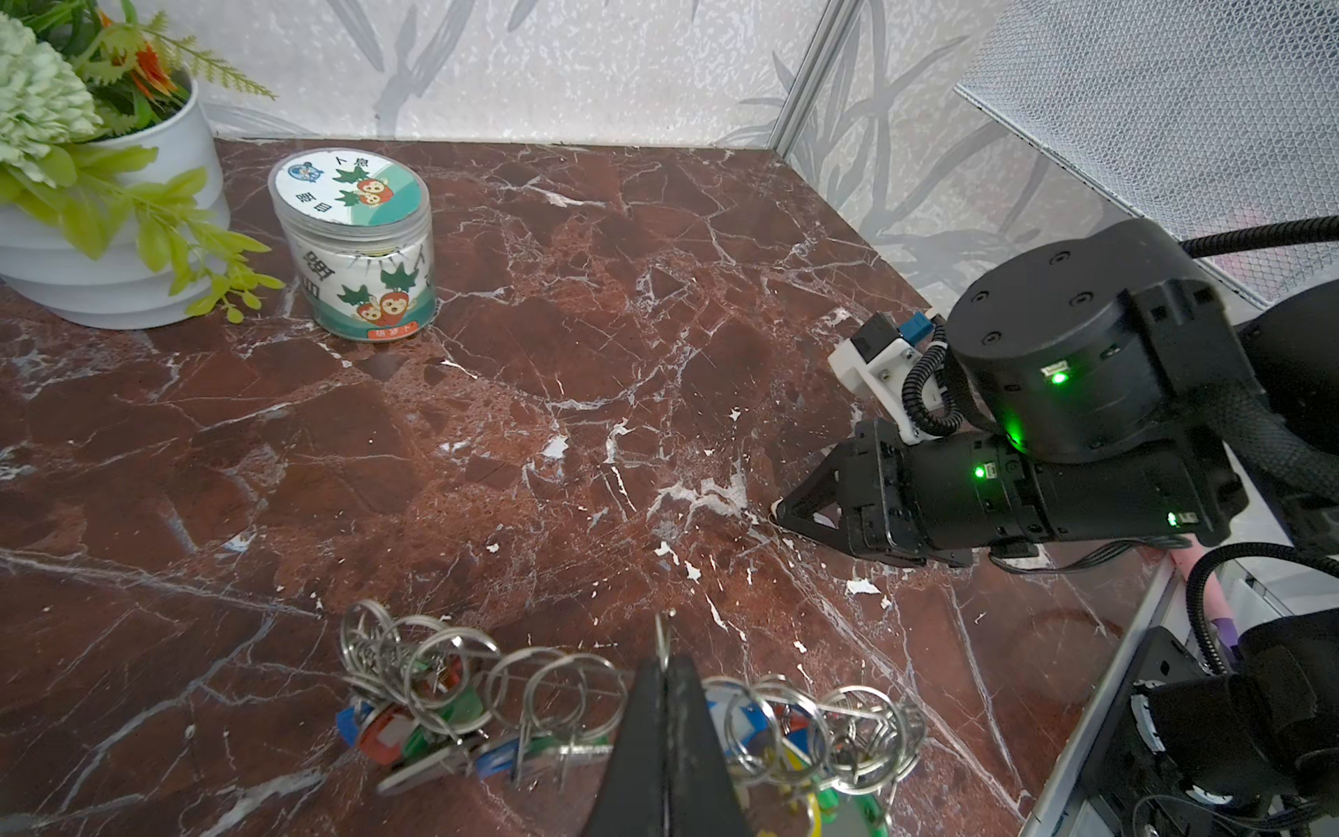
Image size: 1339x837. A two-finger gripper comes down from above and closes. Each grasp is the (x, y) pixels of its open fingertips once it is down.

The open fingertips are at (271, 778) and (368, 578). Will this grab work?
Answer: No

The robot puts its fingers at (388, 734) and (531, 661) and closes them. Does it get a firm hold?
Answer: No

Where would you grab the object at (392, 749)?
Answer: [[434, 787], [491, 619]]

